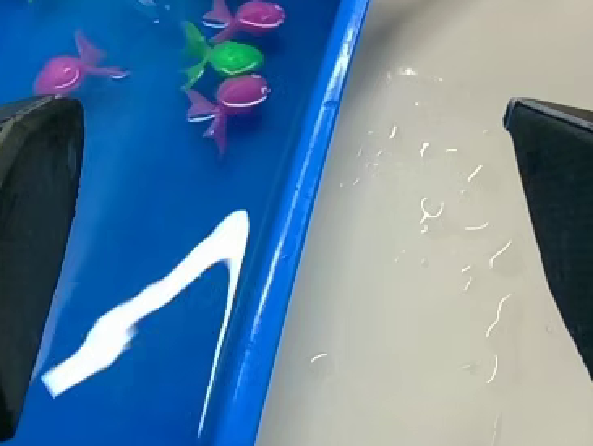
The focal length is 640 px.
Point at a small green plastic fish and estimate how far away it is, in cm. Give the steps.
Position in the image: (232, 59)
Edge pixels: (189, 55), (262, 53)
Size in the image = √((262 - 189)² + (55 - 53)²) = 73 px
Physical size ≈ 3.3 cm
Depth = focal length · physical size / size in the image = 640 · 3.3 / 73 = 28.9 cm
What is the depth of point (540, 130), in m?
0.090
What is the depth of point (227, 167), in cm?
26.9
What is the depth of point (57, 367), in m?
0.228
